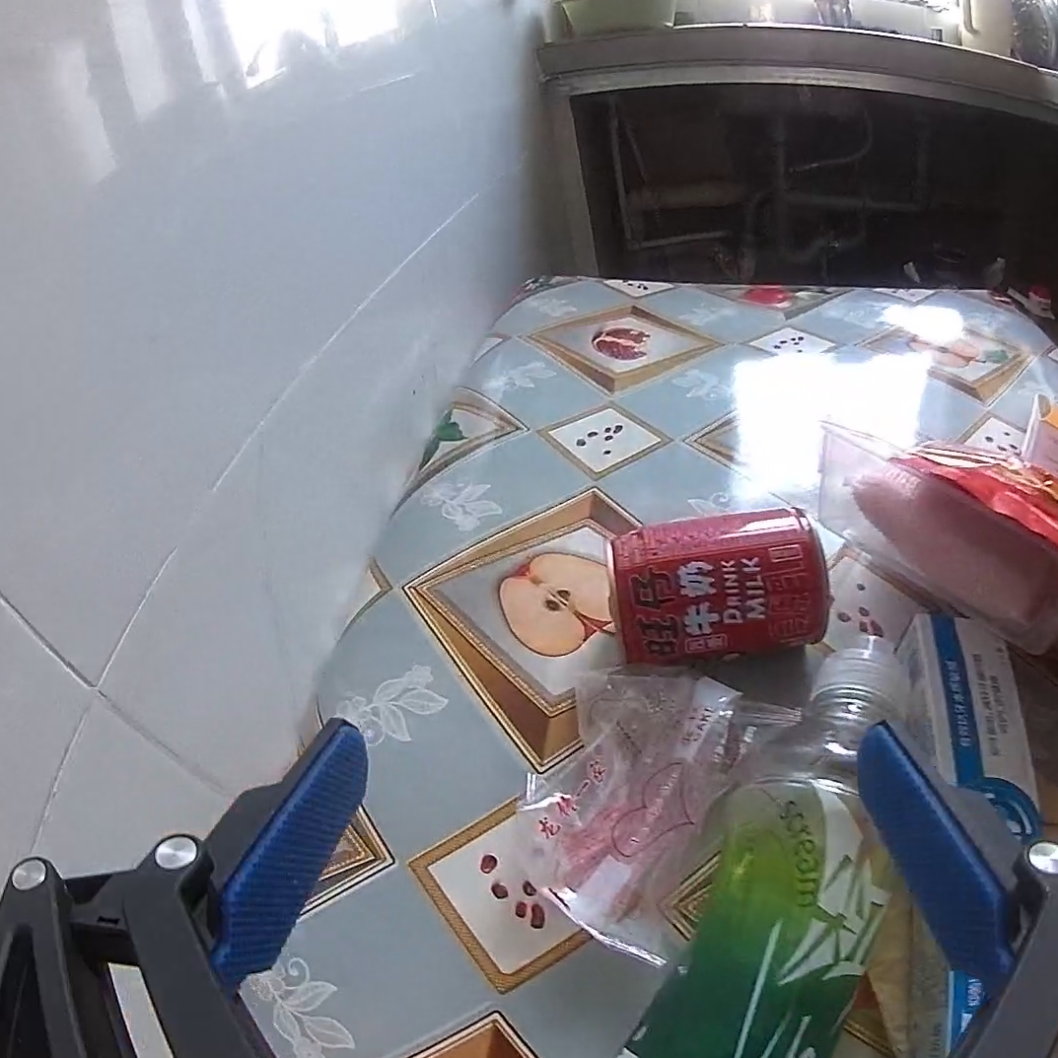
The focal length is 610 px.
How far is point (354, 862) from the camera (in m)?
0.22
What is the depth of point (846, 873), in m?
0.15
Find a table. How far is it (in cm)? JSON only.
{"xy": [505, 450], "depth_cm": 40.1}
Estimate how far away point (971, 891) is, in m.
0.06
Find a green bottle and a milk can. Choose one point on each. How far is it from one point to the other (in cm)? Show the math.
Green bottle: pixel (742, 973), depth ~ 13.7 cm
Milk can: pixel (719, 586), depth ~ 24.1 cm
Gap in the image plane ~ 10.5 cm
Depth gap = 24.1 - 13.7 = 10.4 cm
Distance = sqrt(gap in the image plane**2 + depth gap**2) = sqrt(10.5**2 + 10.4**2) = 14.8 cm
